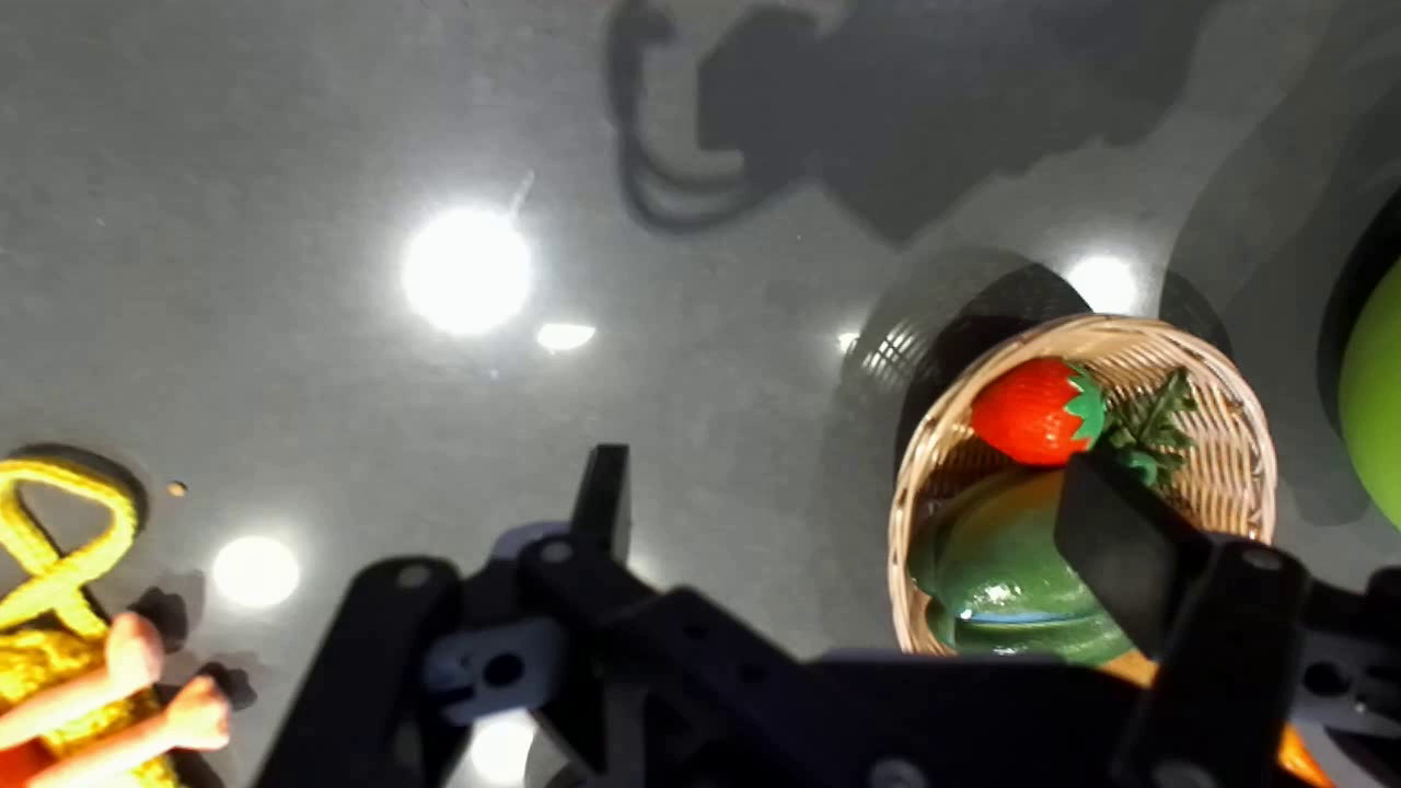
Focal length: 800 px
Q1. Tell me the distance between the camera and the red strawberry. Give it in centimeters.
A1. 31.6cm

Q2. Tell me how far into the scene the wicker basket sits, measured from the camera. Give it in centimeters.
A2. 33.4cm

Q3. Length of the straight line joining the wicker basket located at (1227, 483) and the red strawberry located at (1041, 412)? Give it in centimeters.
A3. 9.2cm

